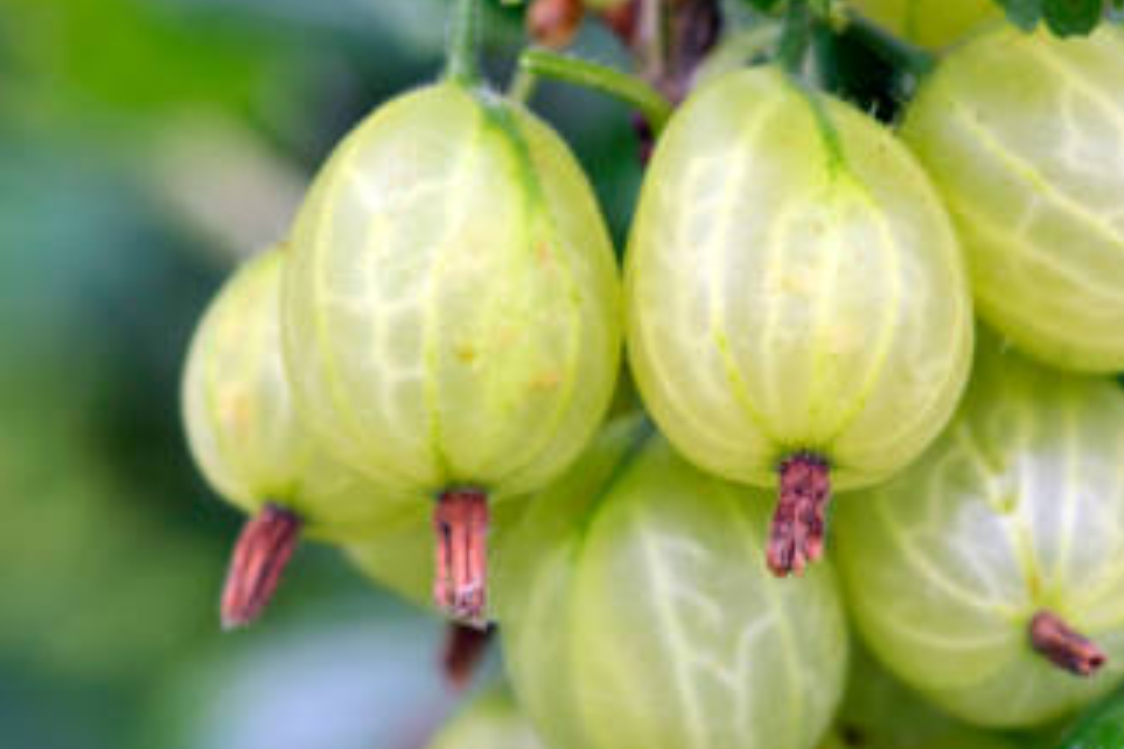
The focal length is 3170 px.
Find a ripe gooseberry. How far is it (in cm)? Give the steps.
Location: (453, 313)
Opposite edges: (446, 82), (474, 621)
Span in the image = √((474 − 446)² + (621 − 82)²) = 540 px
Actual span ≈ 2.3 cm
Distance from the camera = focal length × actual span ÷ span in the image = 3170 × 2.3 ÷ 540 = 13.5 cm
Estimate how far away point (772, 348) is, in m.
0.133
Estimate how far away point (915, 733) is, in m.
0.163
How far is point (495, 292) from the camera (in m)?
0.133
